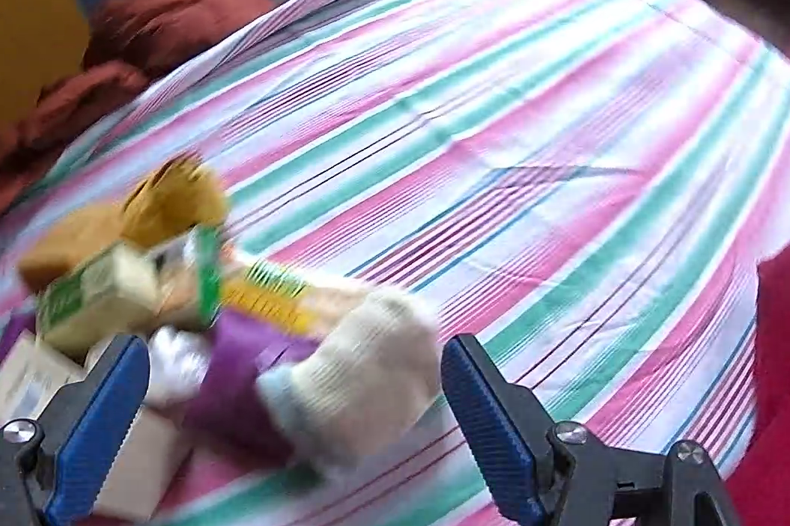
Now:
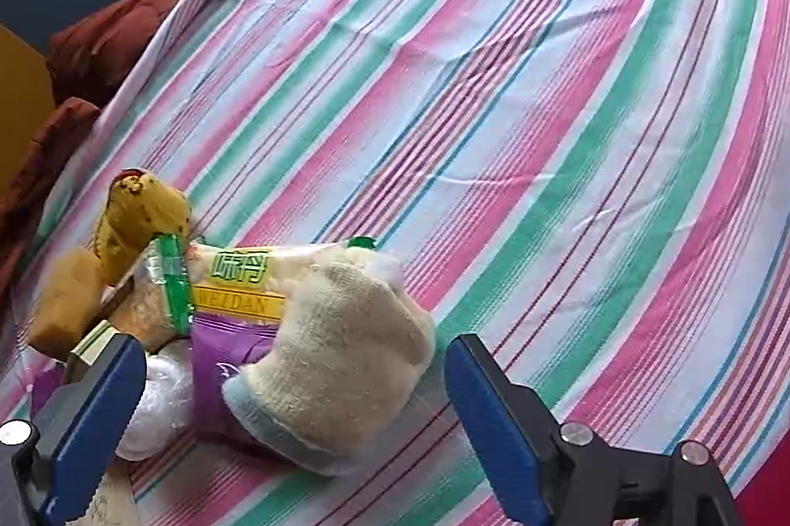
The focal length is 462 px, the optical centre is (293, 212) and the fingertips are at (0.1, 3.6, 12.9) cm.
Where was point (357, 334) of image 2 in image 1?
[400, 359]
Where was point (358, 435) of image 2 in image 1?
[370, 446]
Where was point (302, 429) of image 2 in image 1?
[331, 430]
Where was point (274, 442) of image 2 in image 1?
[295, 437]
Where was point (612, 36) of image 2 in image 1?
[627, 191]
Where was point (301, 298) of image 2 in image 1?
[360, 319]
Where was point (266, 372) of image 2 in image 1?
[312, 372]
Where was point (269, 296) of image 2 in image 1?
[301, 312]
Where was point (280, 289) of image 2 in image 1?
[312, 309]
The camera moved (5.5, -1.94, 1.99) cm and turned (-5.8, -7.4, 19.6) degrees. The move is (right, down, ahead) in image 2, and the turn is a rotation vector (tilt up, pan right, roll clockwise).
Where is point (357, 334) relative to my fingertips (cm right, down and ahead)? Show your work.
Match in image 1: (400, 359)
Lens distortion: small
Without the rotation = (400, 359) rotated by (5.8, 7.4, -19.6) degrees = (498, 260)
Parallax in x = 498 - 357 = 141 px
Pixels from centre = 498 - 293 = 205 px
Depth = (focal length * move right - pixels from centre * move ahead) / parallax = (462 * 5.5 - 205 * 1.99) / 141 = (2541 - 407.95) / 141 = 2133.05 / 141 = 15.1 cm
Right of the camera = (x - centre x) * depth / focal length = (357 - 293) * 15.1 / 462 = 2.1 cm
Down from the camera = (y - centre y) * depth / focal length = (334 - 212) * 15.1 / 462 = 4.0 cm
From the fingertips = (right, down, depth) - fingertips = (2.1, 4.0, 15.1) - (0.1, 3.6, 12.9) = (2.0, 0.4, 2.2) cm
Between the fingers? no
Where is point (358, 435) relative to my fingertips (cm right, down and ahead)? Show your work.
Match in image 1: (370, 446)
Lens distortion: too large to triangulate
Estimated depth: about 14.2 cm
Right of the camera: about 2.2 cm
Down from the camera: about 7.5 cm
From the fingertips = (right, down, depth) - fingertips = (2.2, 7.5, 14.2) - (0.1, 3.6, 12.9) = (2.1, 3.9, 1.3) cm
Between the fingers? no
